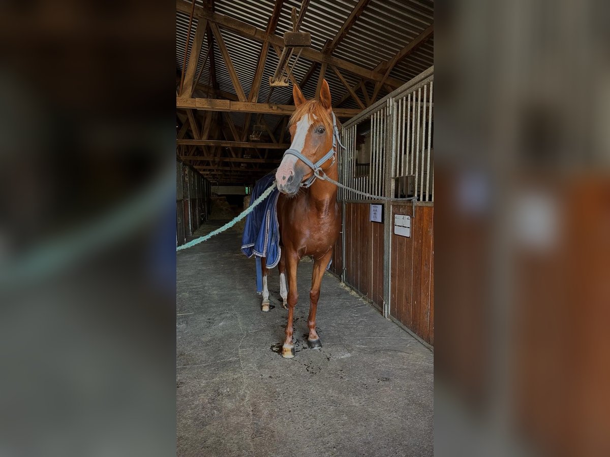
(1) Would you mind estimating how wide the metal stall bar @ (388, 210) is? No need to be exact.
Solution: 5 centimeters
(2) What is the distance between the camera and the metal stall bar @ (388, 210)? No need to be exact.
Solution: 353 centimeters
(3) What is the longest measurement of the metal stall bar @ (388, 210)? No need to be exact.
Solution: 206 centimeters
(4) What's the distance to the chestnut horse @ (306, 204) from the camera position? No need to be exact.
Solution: 294 centimeters
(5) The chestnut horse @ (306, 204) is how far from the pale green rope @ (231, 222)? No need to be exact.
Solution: 62 centimeters
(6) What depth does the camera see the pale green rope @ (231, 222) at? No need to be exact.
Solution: 268 centimeters
